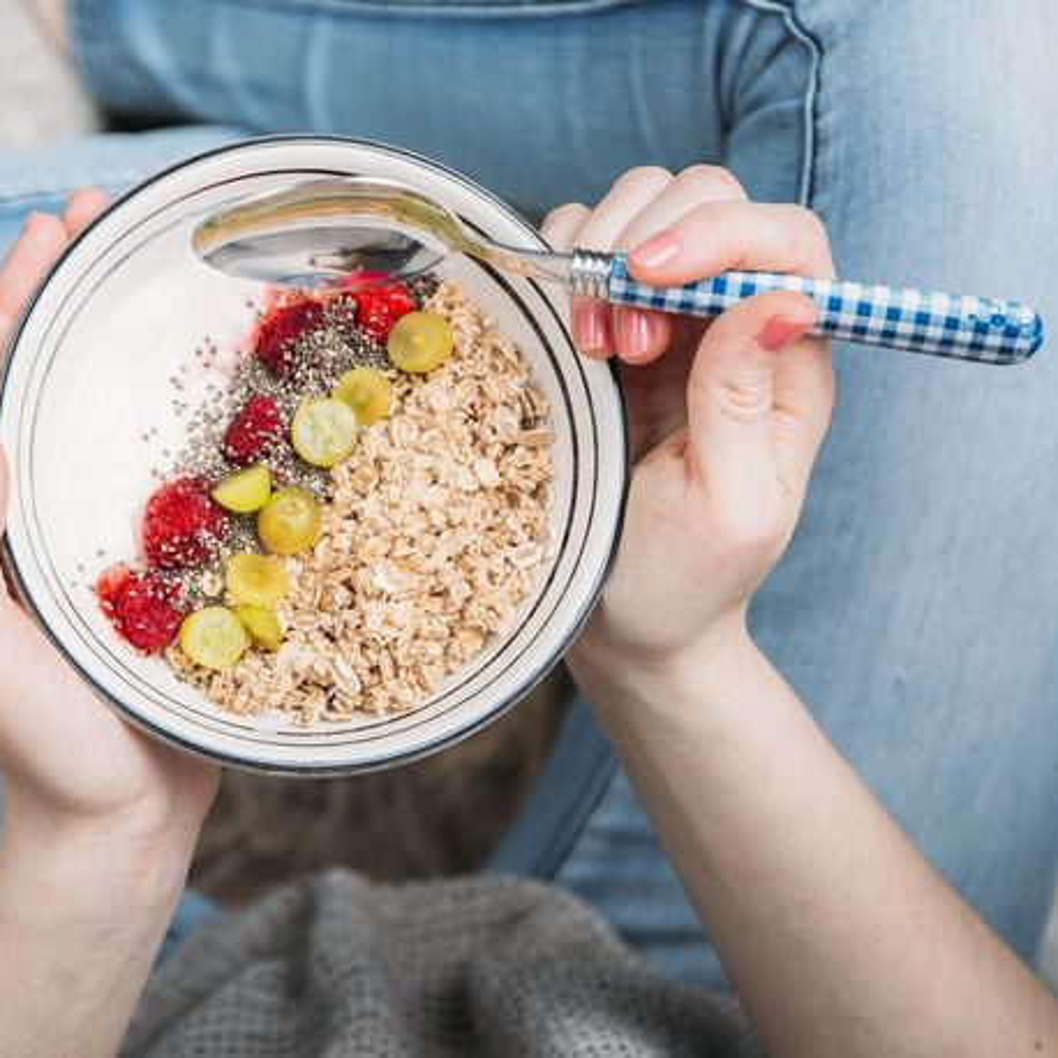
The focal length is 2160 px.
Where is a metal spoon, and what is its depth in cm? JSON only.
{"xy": [435, 232], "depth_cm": 51.7}
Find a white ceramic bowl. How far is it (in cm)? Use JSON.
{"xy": [128, 396], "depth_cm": 54.8}
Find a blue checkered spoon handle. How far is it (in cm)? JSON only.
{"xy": [837, 310], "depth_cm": 47.9}
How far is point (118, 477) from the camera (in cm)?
54.5
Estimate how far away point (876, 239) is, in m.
0.615
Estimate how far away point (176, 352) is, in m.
0.555
